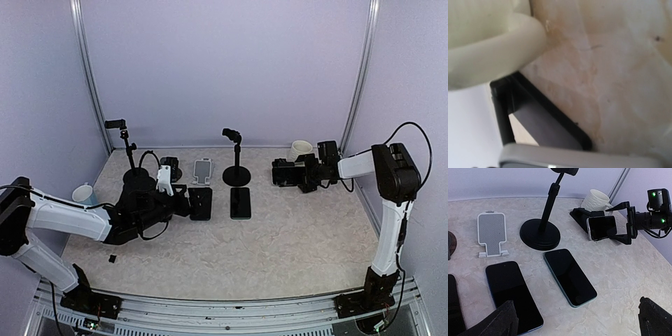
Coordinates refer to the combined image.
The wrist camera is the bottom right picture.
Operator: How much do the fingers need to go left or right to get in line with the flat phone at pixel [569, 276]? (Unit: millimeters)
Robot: Left: 15 mm
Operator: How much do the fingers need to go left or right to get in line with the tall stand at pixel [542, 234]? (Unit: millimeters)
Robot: Left: 87 mm
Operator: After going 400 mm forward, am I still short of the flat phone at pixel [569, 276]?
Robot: No
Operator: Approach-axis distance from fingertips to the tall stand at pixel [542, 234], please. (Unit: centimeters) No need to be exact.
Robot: 28 cm
